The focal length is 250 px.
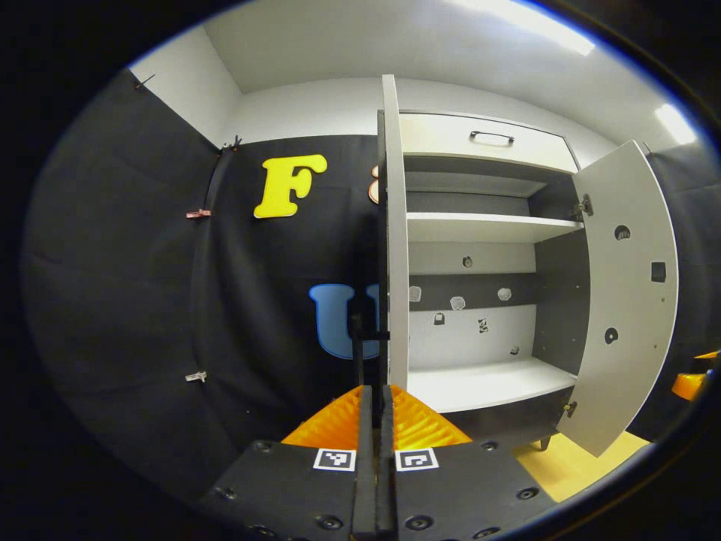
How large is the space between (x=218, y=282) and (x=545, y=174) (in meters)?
1.142

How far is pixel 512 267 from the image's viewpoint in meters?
0.675

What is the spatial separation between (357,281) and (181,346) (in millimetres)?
712

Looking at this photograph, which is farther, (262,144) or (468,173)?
(262,144)

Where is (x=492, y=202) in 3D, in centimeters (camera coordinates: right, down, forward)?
(43.8, -26.2, 69.0)

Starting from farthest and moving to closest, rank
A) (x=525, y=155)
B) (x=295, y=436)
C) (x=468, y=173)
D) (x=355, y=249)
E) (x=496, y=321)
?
(x=355, y=249) > (x=496, y=321) > (x=468, y=173) > (x=525, y=155) > (x=295, y=436)

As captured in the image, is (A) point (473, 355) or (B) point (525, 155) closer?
(B) point (525, 155)

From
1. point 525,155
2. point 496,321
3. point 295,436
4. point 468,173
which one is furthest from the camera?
point 496,321

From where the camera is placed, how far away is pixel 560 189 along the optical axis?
0.460 metres

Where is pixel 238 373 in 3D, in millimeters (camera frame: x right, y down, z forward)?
(-494, 458, 789)

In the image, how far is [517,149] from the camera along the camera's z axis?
420 millimetres

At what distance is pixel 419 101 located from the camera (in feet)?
3.020

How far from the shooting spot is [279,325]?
2.692 feet

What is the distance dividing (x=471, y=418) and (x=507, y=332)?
0.349m

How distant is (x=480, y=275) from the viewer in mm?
692

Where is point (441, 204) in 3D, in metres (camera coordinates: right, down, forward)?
(0.256, -0.243, 0.712)

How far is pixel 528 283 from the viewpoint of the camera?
26.02 inches

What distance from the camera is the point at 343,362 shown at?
2.641ft

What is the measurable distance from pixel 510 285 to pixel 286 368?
2.836 ft

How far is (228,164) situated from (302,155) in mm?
349

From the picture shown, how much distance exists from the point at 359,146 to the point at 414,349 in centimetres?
90.7

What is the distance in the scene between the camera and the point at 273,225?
33.33 inches

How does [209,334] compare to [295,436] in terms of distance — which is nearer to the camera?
[295,436]
